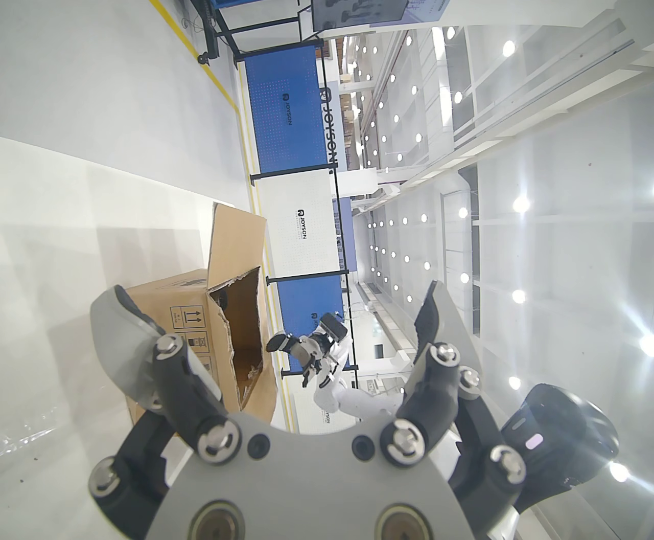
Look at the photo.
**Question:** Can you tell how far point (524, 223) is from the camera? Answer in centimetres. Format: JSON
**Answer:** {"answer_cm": 353}

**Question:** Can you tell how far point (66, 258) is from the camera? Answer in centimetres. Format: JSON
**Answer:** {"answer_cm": 30}

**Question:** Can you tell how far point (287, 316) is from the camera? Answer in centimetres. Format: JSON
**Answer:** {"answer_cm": 355}

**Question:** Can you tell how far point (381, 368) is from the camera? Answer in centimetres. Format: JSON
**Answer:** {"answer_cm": 584}

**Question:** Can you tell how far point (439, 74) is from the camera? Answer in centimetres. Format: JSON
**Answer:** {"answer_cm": 413}

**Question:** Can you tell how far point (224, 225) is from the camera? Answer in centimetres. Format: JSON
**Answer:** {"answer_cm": 35}

